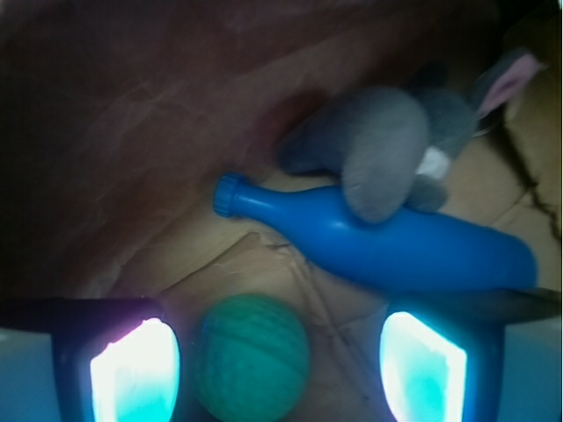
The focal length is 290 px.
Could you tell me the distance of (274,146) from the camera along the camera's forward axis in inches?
4.89

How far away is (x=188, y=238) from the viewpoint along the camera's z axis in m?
0.126

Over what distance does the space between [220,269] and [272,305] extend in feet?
0.111

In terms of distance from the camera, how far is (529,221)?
121 mm

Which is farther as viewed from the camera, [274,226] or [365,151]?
[274,226]

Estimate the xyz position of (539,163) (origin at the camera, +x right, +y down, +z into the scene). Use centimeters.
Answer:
(12.0, -2.3, 11.6)

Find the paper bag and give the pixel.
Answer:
[132,122]

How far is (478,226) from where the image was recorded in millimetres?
98

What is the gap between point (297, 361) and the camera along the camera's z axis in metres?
0.095

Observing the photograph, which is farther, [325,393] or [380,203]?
[325,393]

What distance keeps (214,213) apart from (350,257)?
0.194 ft

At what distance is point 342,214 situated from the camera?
101mm

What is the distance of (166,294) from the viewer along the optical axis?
0.425 ft

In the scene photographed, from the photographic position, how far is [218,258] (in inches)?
5.14

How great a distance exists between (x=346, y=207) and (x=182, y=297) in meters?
0.081

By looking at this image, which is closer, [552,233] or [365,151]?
[365,151]

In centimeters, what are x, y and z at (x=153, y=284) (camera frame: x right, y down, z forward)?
(-5.1, 3.1, 12.7)

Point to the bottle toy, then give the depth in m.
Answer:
[387, 242], 0.097 m

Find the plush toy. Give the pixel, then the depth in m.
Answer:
[399, 150], 0.078 m

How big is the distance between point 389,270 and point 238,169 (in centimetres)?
7.0

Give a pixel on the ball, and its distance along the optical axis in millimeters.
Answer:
[252, 358], 90 millimeters
